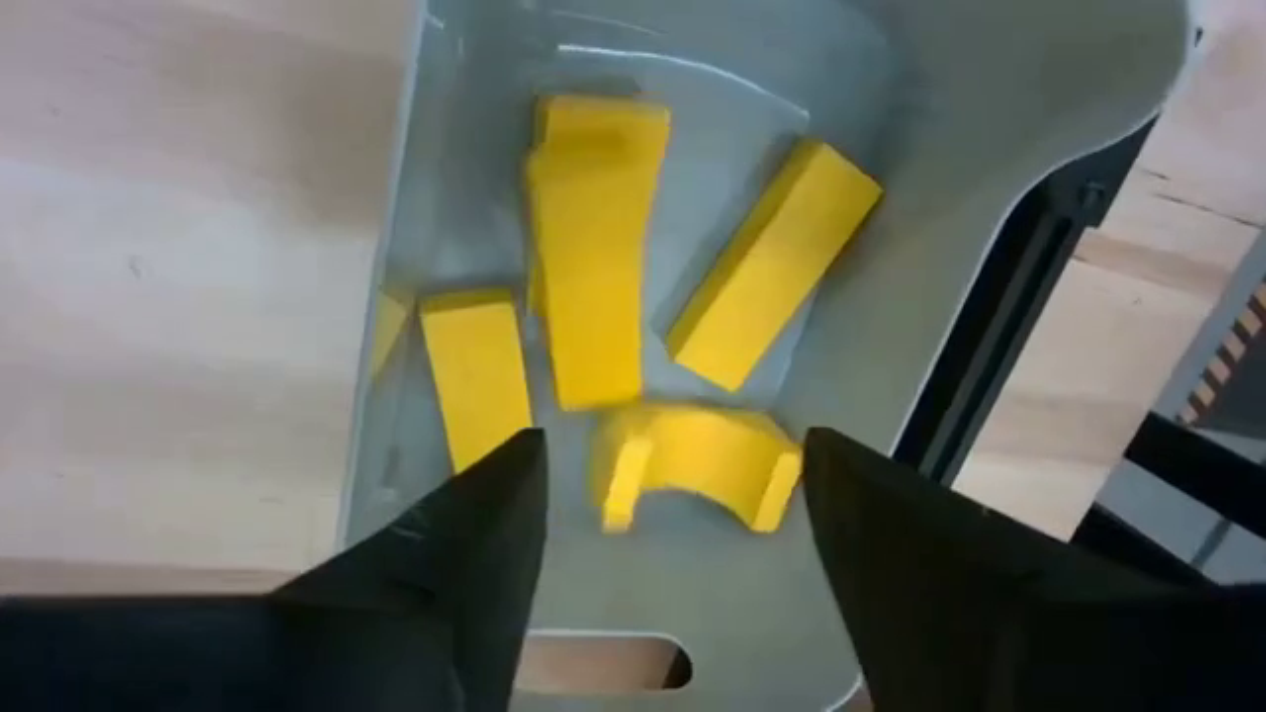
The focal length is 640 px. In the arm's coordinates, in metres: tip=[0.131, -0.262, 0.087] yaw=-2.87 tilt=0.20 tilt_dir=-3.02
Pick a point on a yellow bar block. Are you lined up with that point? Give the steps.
Yellow bar block: pixel (815, 204)
Going straight down, the gripper lands at: (609, 310)
Offset right in the picture ~ 0.063 m
Offset up in the picture ~ 0.027 m
Picture right, in the arm's axes = (cos(yaw), sin(yaw)) = (cos(-2.87), sin(-2.87)) = (-0.963, -0.268)
Picture up, in the arm's axes = (-sin(yaw), cos(yaw)) = (0.268, -0.963)
Move = offset right * picture right + offset up * picture up = 0.063 * (-0.963, -0.268) + 0.027 * (0.268, -0.963) = (-0.053, -0.043) m
New position = tip + move = (0.131, -0.262) + (-0.053, -0.043) = (0.078, -0.305) m
Distance to move = sqrt((-0.053)**2 + (-0.043)**2) = 0.068 m
Lined up (within 0.02 m)? 0.068 >= 0.02, so no
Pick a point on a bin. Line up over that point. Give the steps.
Bin: pixel (960, 91)
Going straight down, the gripper lands at: (609, 310)
Offset right in the picture ~ 0.092 m
Offset up in the picture ~ 0.058 m
Picture right, in the arm's axes = (cos(yaw), sin(yaw)) = (cos(-2.87), sin(-2.87)) = (-0.963, -0.268)
Picture up, in the arm's axes = (-sin(yaw), cos(yaw)) = (0.268, -0.963)
Move = offset right * picture right + offset up * picture up = 0.092 * (-0.963, -0.268) + 0.058 * (0.268, -0.963) = (-0.073, -0.081) m
New position = tip + move = (0.131, -0.262) + (-0.073, -0.081) = (0.058, -0.343) m
Distance to move = sqrt((-0.073)**2 + (-0.081)**2) = 0.109 m
Lined up to begin with (within 0.02 m)? 0.109 >= 0.02, so no
